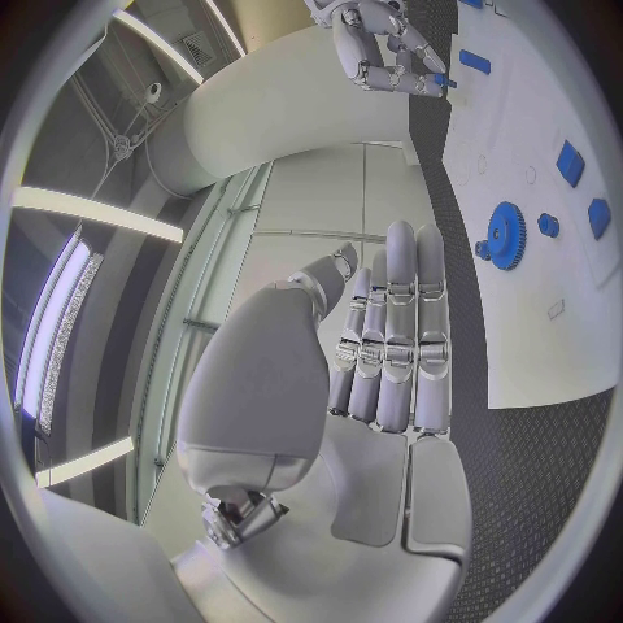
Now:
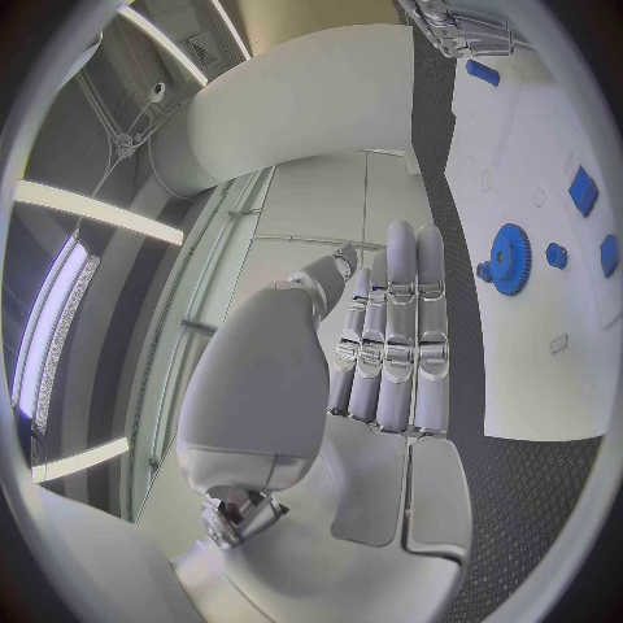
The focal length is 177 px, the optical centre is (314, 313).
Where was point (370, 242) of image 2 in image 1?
[370, 234]
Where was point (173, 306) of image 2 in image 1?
[174, 305]
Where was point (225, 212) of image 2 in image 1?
[223, 209]
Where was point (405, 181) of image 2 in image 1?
[403, 171]
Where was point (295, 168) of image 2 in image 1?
[293, 162]
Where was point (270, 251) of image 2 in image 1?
[270, 245]
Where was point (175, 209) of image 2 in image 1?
[174, 208]
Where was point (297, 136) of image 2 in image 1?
[295, 131]
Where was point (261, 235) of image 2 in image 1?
[261, 230]
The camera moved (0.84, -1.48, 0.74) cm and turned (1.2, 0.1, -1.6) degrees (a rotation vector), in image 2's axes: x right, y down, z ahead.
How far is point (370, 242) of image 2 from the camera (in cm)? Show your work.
In image 1: (370, 234)
Lens distortion: too large to triangulate
Depth by eye ≈ 108.0 cm
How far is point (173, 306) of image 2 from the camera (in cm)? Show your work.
In image 1: (174, 305)
Lens distortion: too large to triangulate
Depth by eye ≈ 119.0 cm
